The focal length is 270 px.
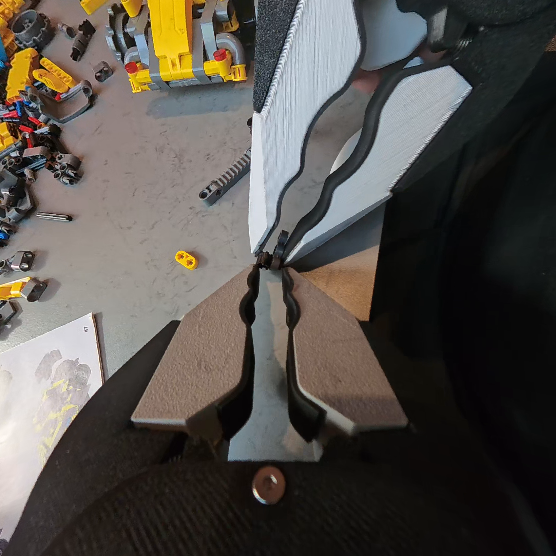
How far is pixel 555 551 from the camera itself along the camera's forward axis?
0.510 feet

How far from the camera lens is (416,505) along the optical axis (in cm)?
4.5

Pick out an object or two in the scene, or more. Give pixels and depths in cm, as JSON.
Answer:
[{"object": "open instruction booklet", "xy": [10, 409], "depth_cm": 16.6}]

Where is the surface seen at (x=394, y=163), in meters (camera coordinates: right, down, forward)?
(0.047, -0.045, 0.114)

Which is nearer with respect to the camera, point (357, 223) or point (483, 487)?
point (483, 487)

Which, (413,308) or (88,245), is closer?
(88,245)

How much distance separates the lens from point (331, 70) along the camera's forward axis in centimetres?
9.9

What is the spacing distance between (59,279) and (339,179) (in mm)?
198

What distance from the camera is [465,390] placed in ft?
0.592

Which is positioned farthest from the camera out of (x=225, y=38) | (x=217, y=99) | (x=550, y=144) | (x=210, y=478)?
(x=217, y=99)

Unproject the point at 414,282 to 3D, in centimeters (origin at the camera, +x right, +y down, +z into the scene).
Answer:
(11.4, 0.5, 23.1)

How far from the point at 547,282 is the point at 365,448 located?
5.18 inches

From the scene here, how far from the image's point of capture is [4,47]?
0.282 meters

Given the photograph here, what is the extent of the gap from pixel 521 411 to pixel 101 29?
17.12 inches

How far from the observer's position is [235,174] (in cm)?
17.7

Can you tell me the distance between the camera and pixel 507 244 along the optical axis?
5.99 inches

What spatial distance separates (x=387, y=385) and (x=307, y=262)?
0.093m

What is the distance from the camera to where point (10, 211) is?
0.670ft
